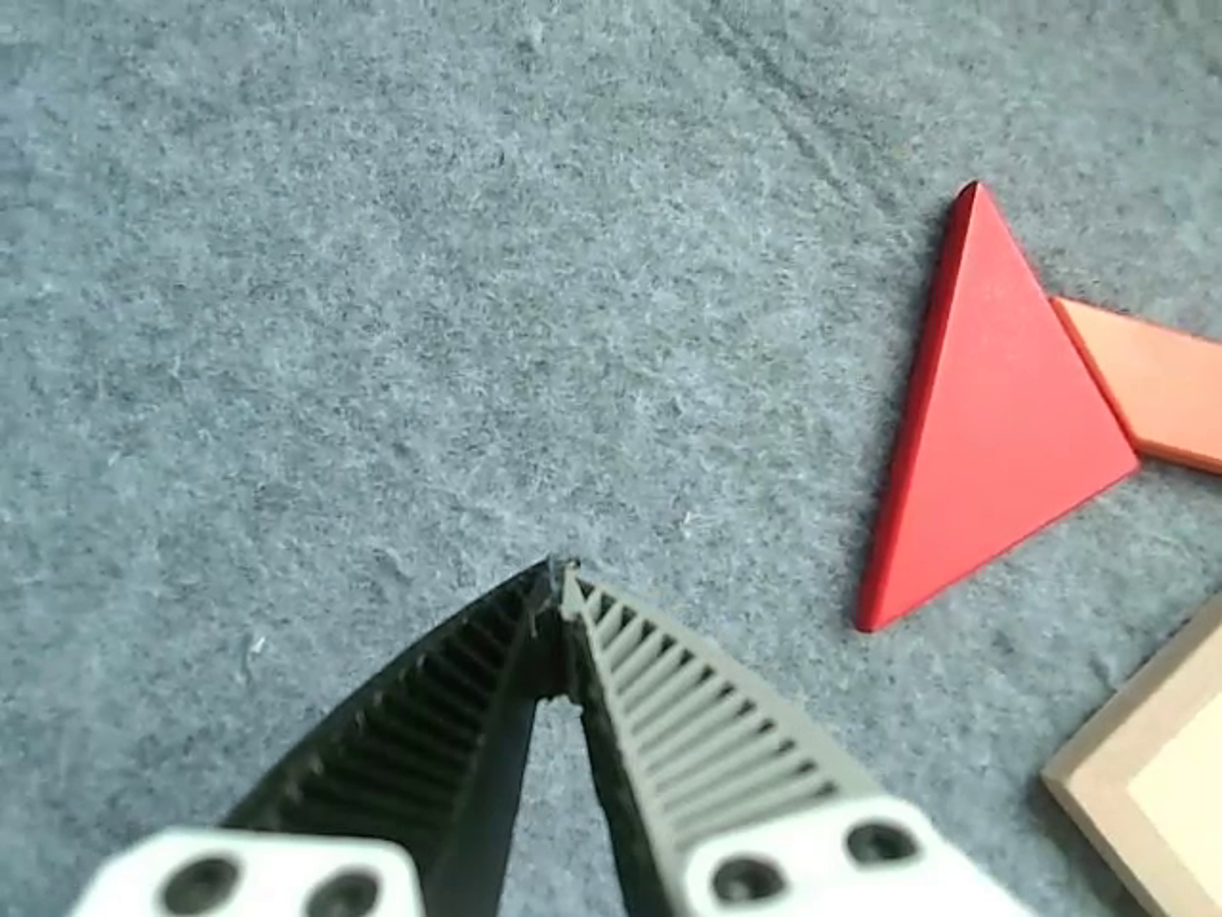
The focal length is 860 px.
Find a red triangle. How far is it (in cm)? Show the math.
Pixel: (1012, 438)
Edges: (909, 404), (1134, 457)
Size in pixels = √((1134 − 909)² + (457 − 404)²) = 231 px
Physical size ≈ 4.7 cm
Distance = focal length × physical size ÷ size in pixels = 860 × 4.7 ÷ 231 = 17.5 cm
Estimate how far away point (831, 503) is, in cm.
17.5
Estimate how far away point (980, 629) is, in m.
0.18
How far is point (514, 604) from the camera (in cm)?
12.3
